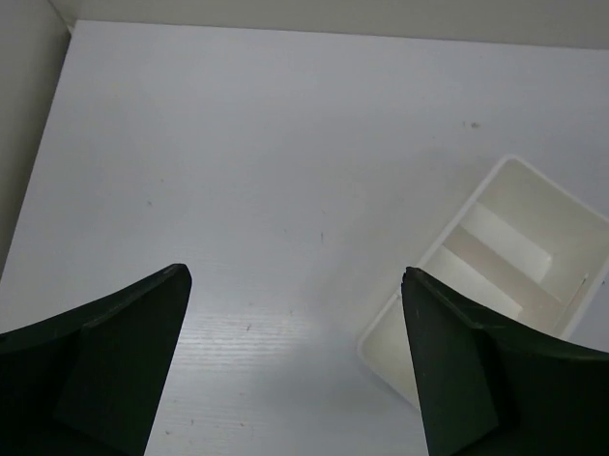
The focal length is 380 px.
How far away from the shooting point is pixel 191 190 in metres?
0.471

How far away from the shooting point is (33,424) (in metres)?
0.069

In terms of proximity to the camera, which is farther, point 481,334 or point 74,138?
point 74,138

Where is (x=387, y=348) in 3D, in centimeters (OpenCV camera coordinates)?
(9.1, 13.2, 41.4)

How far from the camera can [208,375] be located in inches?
15.92

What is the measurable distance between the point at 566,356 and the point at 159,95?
0.550 meters

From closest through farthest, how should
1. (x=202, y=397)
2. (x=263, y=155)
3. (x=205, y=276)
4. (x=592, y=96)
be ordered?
(x=202, y=397), (x=205, y=276), (x=263, y=155), (x=592, y=96)

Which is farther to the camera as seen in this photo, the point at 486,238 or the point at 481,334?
the point at 486,238

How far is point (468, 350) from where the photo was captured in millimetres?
84

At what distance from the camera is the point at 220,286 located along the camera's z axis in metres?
0.434

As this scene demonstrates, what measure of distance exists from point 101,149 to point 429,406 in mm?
504

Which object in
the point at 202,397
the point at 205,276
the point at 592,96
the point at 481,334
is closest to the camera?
the point at 481,334

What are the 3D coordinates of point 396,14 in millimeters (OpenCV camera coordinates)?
(126, -293, 519)

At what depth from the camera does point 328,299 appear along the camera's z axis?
43.3 centimetres

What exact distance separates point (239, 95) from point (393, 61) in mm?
225

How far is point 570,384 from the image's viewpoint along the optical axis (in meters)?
0.050

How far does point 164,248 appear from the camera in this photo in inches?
17.59

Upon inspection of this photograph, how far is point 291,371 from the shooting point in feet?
1.337

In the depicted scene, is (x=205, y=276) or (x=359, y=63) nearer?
(x=205, y=276)

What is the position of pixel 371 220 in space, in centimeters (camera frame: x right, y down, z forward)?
(8.2, -0.9, 46.4)

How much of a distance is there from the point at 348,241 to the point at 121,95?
14.28 inches

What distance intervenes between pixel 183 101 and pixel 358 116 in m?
0.236

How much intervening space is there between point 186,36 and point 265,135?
0.662ft
